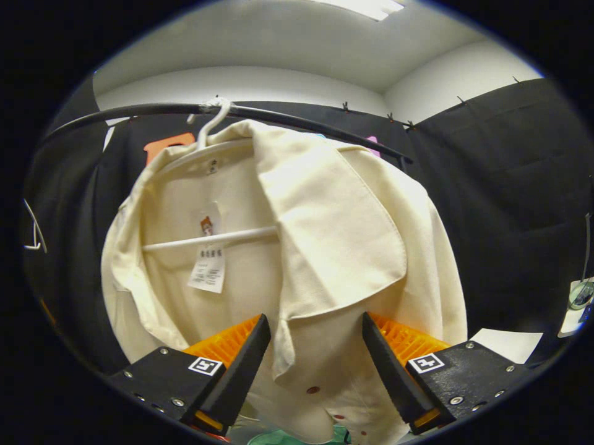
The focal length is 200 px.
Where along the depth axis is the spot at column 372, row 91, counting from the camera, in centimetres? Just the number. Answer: 189.8
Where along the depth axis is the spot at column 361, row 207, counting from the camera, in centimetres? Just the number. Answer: 12.5
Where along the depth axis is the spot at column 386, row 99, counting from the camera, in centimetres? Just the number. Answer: 190.7
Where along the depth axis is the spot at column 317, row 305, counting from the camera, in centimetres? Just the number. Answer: 10.4
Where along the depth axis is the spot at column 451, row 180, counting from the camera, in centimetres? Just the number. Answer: 101.1
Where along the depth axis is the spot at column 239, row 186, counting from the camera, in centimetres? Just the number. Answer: 18.1
